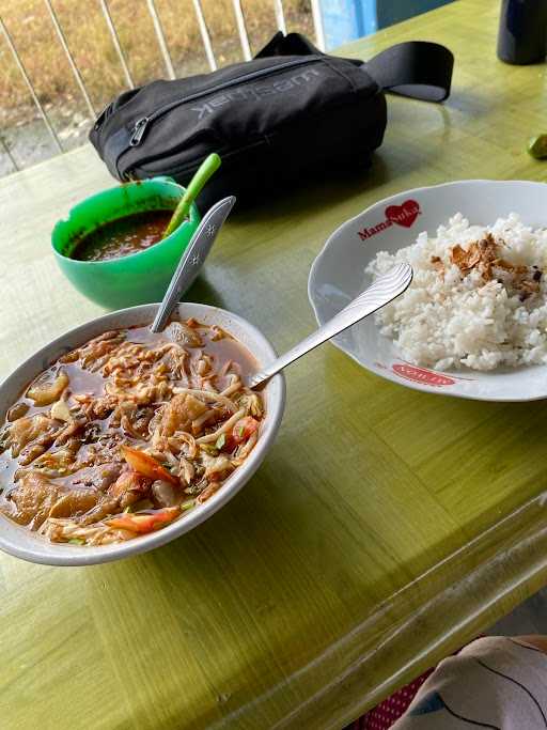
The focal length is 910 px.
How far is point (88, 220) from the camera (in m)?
0.721
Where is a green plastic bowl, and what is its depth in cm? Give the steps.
Location: (134, 266)
Edge pixels: (77, 289), (183, 188)
Apparent size = sqrt((183 - 77)^2 + (289 - 188)^2) = 146 px
Actual size: about 10.9 cm
Distance from the camera = focal length * actual size / apparent size = 910 * 10.9 / 146 = 67.9 cm
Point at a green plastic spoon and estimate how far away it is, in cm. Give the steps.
Location: (192, 191)
Edge pixels: (162, 238), (216, 154)
Apparent size = sqrt((216 - 162)^2 + (238 - 154)^2) = 100 px
Actual size: about 7.7 cm
Distance from the camera = focal length * actual size / apparent size = 910 * 7.7 / 100 = 70.1 cm
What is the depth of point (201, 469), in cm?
54.2
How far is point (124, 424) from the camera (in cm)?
57.6
